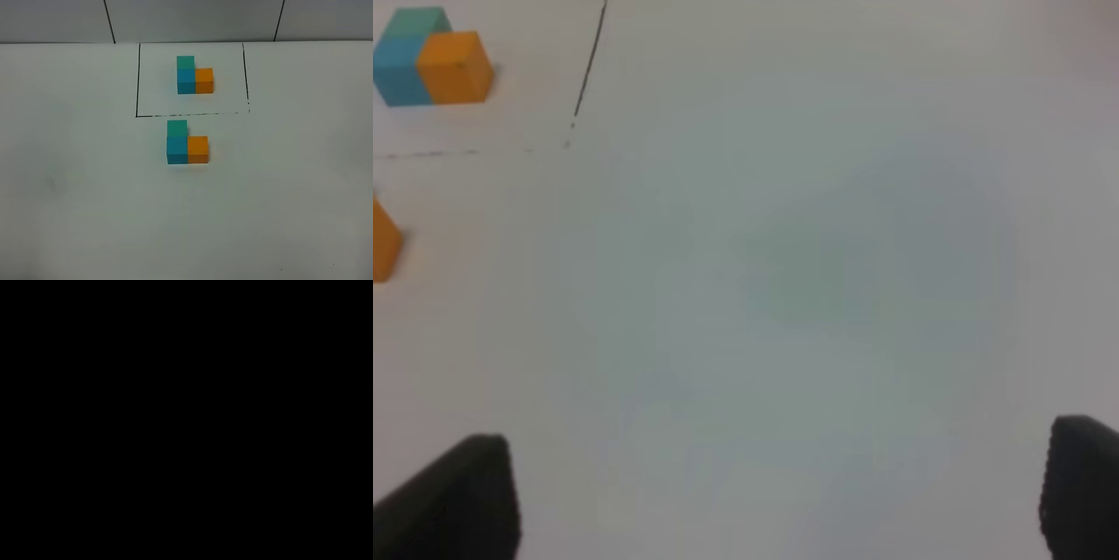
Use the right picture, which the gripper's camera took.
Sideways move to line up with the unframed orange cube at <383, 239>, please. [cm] Approximately 22.2 centimetres left.
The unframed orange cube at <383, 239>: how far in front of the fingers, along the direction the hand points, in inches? 13.1 inches from the fingertips.
